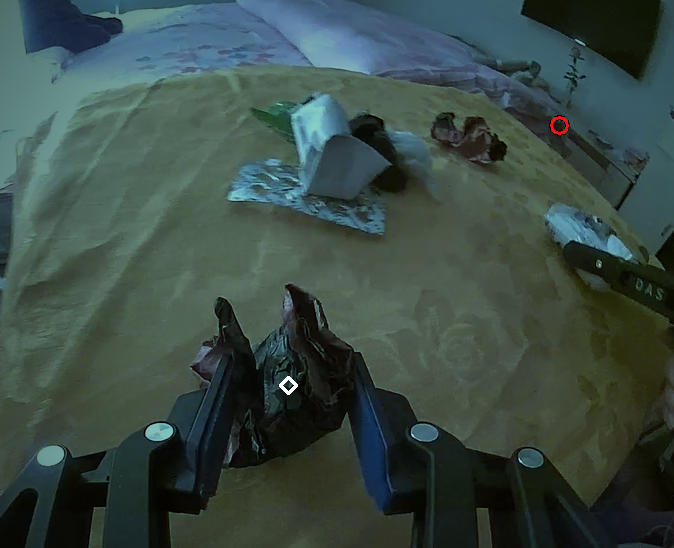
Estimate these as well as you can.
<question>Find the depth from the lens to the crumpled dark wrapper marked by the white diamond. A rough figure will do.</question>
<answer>10 centimetres.</answer>
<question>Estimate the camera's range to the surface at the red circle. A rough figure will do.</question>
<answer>94 centimetres.</answer>
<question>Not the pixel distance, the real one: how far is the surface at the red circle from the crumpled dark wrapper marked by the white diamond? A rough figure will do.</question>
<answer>123 centimetres.</answer>
